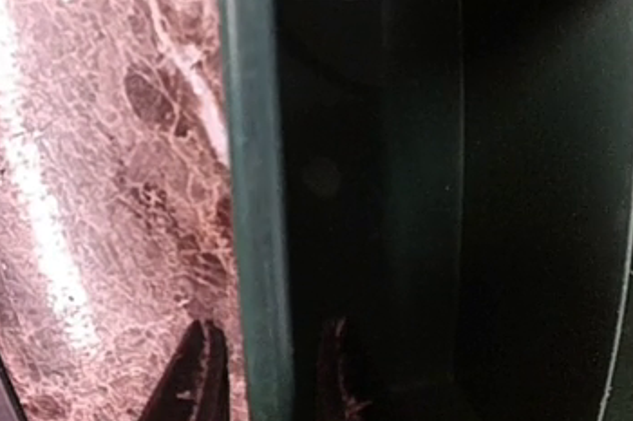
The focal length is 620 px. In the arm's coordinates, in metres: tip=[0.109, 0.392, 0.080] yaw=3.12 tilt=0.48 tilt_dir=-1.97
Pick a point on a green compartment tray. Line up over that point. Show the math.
Green compartment tray: at (547, 154)
Spot straight below the gripper: (274, 348)
Gap right in the picture ≈ 0.057 m
Gap up in the picture ≈ 0.020 m
Picture right, in the arm's axes = (cos(yaw), sin(yaw)) = (cos(3.12), sin(3.12)) = (-1.000, 0.022)
Picture up, in the arm's axes = (-sin(yaw), cos(yaw)) = (-0.022, -1.000)
Move = gap right · picture right + gap up · picture up = 0.057 · (-1.000, 0.022) + 0.020 · (-0.022, -1.000) = (-0.057, -0.019) m
Target = tip + move = (0.109, 0.392) + (-0.057, -0.019) = (0.052, 0.373) m
Length of the move = √((-0.057)² + (-0.019)²) = 0.060 m
Lined up to begin with (within 0.02 m)? 0.060 ≥ 0.02, so no
